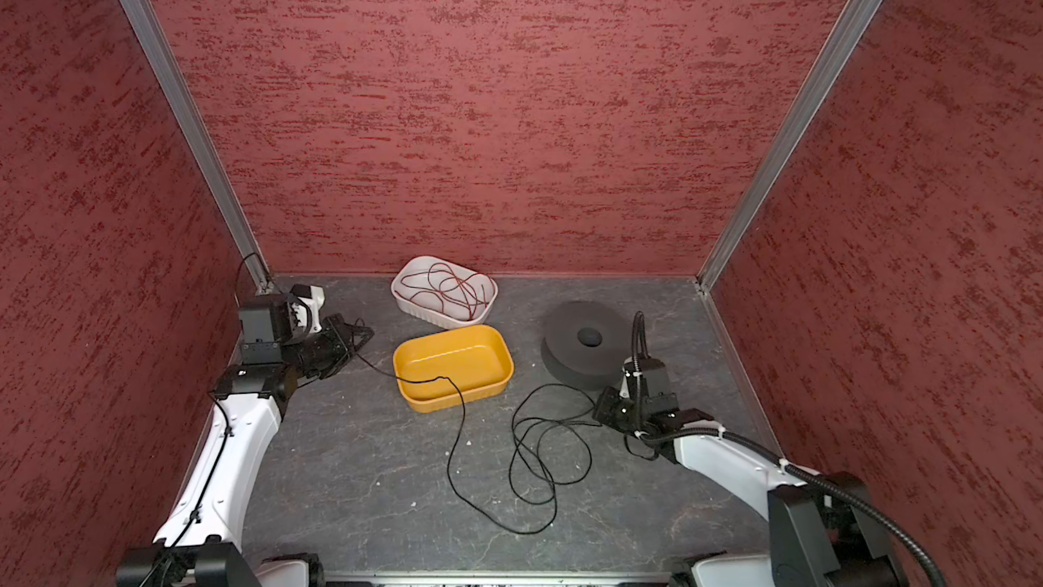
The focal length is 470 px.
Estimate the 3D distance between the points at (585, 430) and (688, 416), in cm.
32.2
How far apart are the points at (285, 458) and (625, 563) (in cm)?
66.5
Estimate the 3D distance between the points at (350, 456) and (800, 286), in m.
0.96
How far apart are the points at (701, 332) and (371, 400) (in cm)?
80.4
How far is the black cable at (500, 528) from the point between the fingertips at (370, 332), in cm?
42.0
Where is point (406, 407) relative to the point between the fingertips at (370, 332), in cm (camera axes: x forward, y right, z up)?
18.7, 3.9, -16.3
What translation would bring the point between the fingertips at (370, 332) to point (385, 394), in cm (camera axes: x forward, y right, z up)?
22.0, -1.2, -14.2
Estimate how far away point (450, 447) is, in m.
0.94
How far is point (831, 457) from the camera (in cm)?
85.2
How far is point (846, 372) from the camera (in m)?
0.82
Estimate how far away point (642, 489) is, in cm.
89.0
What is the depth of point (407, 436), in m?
0.96
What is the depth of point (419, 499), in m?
0.88
